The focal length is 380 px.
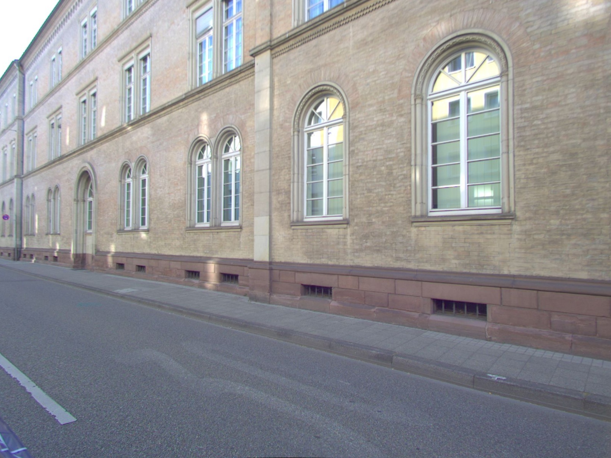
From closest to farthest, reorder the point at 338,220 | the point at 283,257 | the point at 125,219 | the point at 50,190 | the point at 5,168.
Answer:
the point at 338,220 → the point at 283,257 → the point at 125,219 → the point at 50,190 → the point at 5,168

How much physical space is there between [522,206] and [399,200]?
188 cm

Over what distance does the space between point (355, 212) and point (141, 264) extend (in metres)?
9.58

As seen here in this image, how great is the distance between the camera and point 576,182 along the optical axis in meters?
5.08

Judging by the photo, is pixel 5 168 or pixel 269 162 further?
pixel 5 168

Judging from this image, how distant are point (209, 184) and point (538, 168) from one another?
8153 mm

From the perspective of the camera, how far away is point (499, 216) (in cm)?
559

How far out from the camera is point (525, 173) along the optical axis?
5.46 metres

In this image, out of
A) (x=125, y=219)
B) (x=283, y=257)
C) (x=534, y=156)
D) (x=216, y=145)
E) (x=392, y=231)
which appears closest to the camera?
(x=534, y=156)

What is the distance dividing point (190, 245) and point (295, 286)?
493cm

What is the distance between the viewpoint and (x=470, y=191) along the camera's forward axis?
244 inches

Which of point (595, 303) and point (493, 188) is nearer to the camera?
point (595, 303)

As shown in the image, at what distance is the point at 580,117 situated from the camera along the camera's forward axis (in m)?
5.04

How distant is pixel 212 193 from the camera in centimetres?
1094

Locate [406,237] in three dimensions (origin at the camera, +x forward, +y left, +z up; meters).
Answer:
(6.62, -1.72, -0.14)

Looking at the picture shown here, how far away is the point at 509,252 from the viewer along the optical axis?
5.57 metres

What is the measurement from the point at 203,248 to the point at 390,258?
631 cm

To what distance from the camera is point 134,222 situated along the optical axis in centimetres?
1451

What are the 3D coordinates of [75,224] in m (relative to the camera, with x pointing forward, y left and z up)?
(18.91, 11.70, 0.24)

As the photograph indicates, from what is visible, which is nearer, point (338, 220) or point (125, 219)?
point (338, 220)

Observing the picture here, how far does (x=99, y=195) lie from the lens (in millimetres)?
16919

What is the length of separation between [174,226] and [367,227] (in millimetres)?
7609

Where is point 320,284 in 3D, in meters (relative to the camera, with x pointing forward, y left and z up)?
(7.78, -0.31, -1.11)
